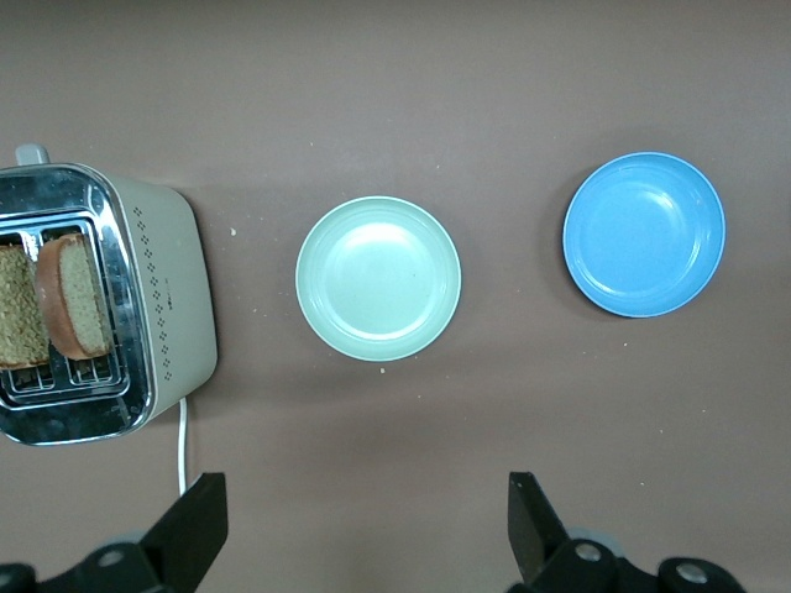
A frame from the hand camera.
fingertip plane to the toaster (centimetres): 28
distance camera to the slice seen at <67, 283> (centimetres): 38
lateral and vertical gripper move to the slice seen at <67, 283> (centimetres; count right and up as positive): [-26, 6]
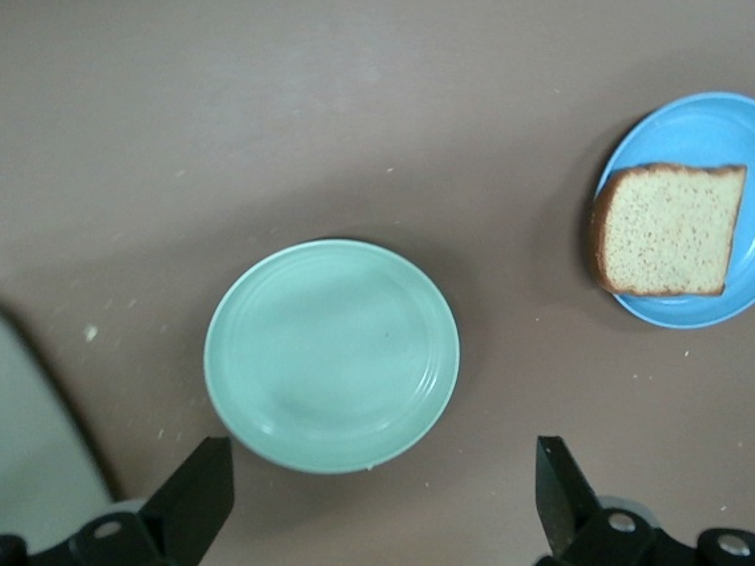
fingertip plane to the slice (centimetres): 25
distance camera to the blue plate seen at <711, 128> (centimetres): 43
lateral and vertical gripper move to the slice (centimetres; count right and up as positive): [20, 7]
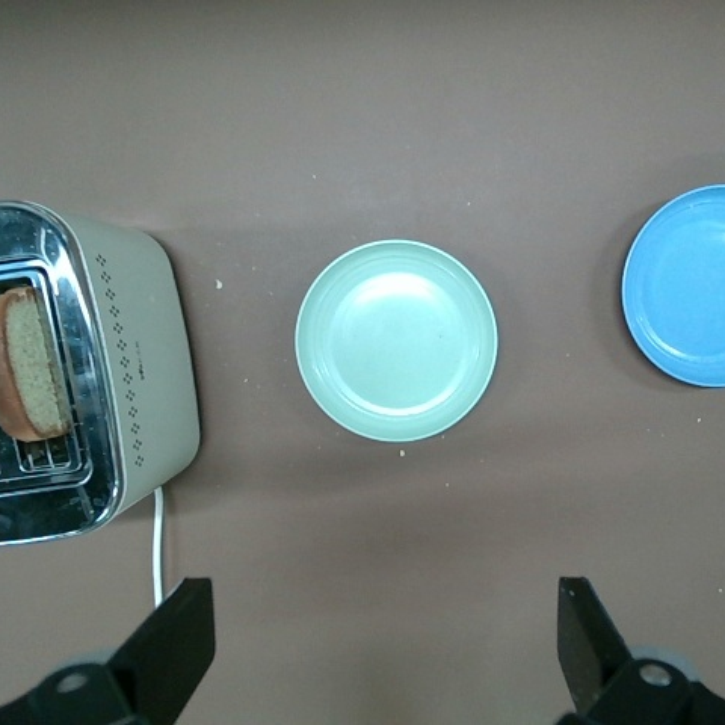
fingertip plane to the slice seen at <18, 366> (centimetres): 22
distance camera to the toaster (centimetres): 44
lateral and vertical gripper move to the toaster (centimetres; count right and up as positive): [-23, 11]
